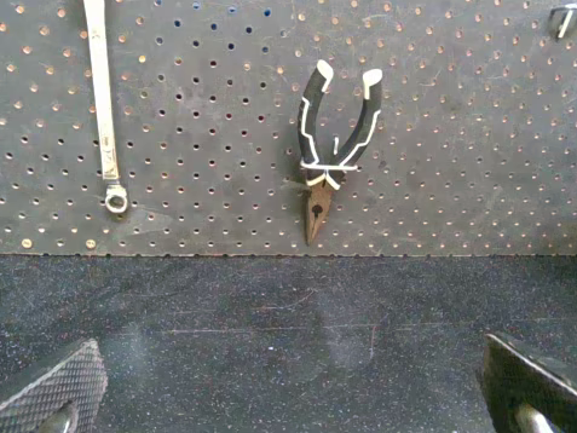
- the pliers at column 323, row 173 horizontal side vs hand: right
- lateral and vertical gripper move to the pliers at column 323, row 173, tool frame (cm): right: 1.8, down: 3.5
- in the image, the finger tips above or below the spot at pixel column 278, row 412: above
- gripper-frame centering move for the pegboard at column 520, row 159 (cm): right: 20.8, down: 4.3
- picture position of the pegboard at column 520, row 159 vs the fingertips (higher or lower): higher
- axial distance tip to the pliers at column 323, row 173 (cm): 22.6
